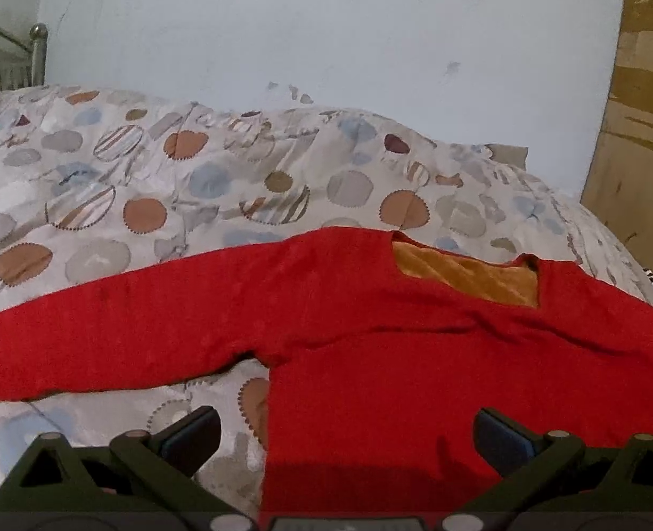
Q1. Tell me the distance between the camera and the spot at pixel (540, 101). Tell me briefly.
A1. The spot at pixel (540, 101) sits about 115.1 centimeters away.

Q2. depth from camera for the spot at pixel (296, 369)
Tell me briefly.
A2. Looks like 23.0 centimeters.

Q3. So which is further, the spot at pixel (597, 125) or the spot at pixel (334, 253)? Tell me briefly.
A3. That's the spot at pixel (597, 125).

